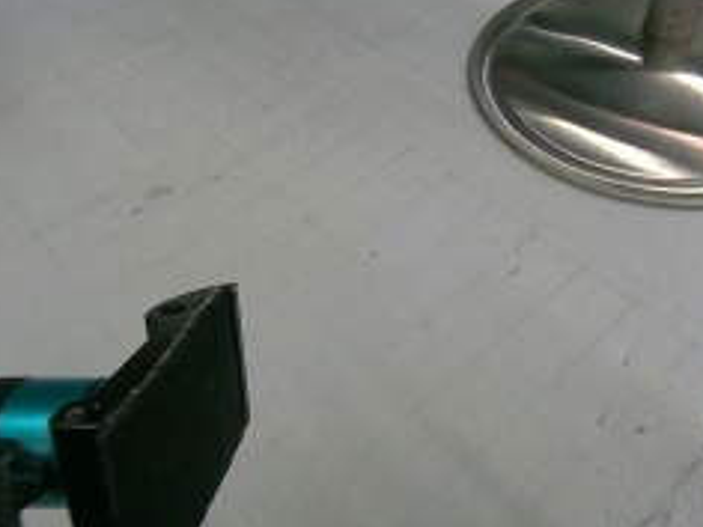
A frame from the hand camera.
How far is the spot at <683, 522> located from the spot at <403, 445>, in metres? 0.069
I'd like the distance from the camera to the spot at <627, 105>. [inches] 8.9
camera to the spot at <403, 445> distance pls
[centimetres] 16.3
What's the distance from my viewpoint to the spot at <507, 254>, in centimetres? 19.8
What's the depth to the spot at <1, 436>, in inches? 3.0
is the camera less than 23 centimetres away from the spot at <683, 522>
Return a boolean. True
